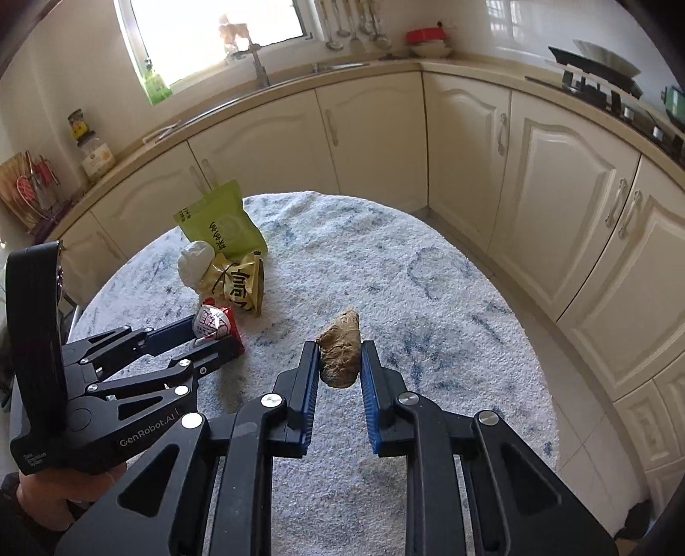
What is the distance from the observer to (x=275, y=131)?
71.1 centimetres

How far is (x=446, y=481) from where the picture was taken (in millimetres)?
45

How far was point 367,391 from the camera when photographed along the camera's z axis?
0.311 feet

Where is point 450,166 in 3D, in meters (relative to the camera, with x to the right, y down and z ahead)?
(0.444, -0.445, 0.893)

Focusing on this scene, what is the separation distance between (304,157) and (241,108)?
0.888ft

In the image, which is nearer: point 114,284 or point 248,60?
point 114,284

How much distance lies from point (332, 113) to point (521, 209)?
0.679 metres

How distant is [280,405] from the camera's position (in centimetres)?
7.7

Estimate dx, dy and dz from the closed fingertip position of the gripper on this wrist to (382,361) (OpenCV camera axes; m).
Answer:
(0.026, 0.012, 0.023)

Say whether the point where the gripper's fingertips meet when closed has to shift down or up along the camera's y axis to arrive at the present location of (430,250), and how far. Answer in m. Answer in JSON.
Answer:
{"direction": "up", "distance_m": 0.060}

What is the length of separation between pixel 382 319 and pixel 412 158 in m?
0.989

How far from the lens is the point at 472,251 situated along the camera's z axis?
102.3cm

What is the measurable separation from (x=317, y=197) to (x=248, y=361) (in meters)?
0.191

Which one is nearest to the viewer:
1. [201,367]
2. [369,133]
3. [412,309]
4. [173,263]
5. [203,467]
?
[203,467]

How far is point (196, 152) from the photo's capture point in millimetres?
651

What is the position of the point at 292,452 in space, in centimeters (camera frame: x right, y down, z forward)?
(-1.3, 5.2, 6.7)

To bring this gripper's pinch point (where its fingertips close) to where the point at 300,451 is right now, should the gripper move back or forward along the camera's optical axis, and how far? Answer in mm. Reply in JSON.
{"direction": "back", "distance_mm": 62}

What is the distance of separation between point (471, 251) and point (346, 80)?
0.830 meters

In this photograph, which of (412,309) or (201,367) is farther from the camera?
(412,309)

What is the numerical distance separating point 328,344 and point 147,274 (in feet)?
0.923

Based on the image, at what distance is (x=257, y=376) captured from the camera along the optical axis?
0.530 feet

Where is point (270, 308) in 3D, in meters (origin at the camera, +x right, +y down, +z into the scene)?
(-0.050, 0.021, 0.196)

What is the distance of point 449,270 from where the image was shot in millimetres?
183

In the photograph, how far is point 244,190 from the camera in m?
0.805

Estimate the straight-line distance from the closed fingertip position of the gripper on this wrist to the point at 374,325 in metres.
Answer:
0.047

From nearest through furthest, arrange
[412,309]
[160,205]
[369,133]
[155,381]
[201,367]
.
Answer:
[155,381] < [201,367] < [412,309] < [160,205] < [369,133]

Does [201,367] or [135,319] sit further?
[135,319]
